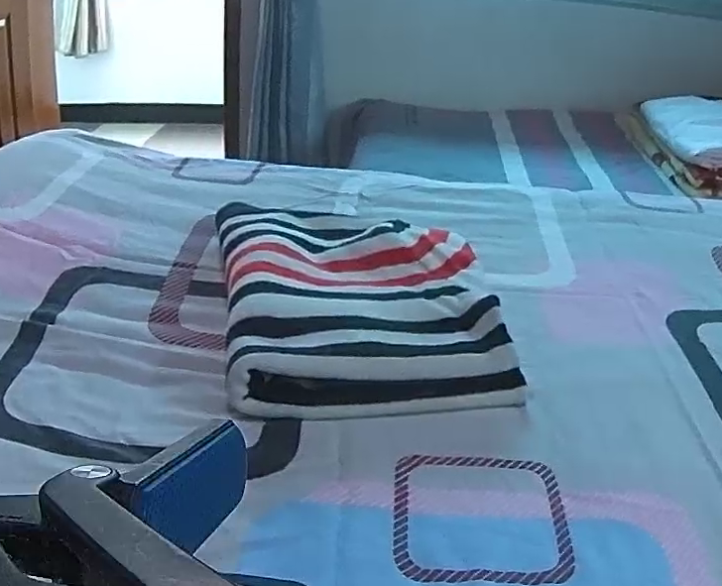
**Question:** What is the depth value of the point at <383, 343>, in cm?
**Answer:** Approx. 55.9 cm

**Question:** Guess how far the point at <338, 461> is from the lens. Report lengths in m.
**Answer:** Approx. 0.501 m

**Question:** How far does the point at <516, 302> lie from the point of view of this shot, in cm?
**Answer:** Approx. 68.9 cm

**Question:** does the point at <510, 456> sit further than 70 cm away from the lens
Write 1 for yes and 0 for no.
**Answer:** 0

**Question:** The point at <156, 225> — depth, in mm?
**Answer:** Approx. 782 mm

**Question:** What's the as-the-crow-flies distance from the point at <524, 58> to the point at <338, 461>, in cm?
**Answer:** Approx. 201.6 cm

